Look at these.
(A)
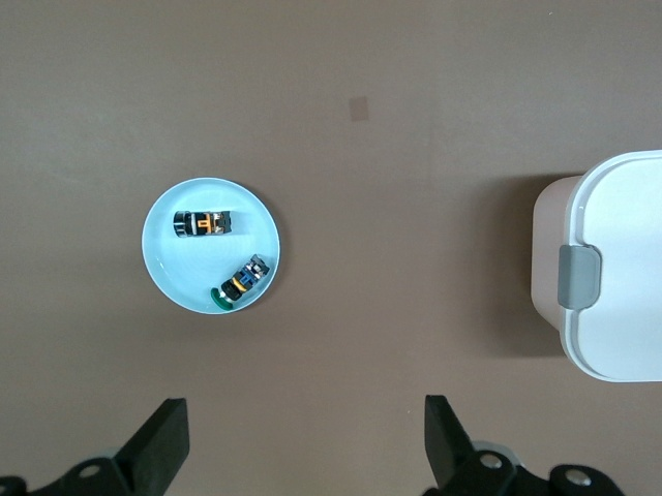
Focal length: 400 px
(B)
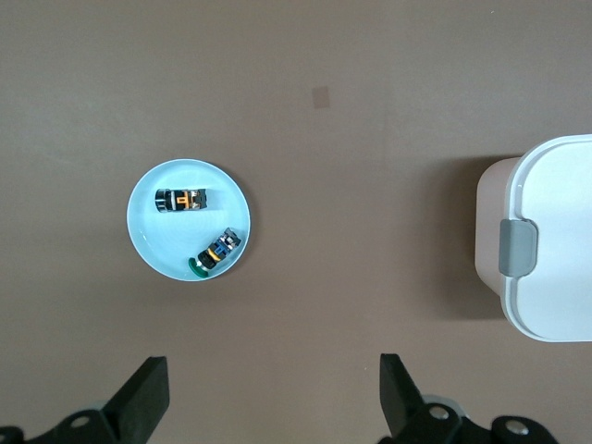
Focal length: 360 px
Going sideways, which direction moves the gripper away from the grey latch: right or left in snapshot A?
left
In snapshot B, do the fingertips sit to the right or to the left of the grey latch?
left
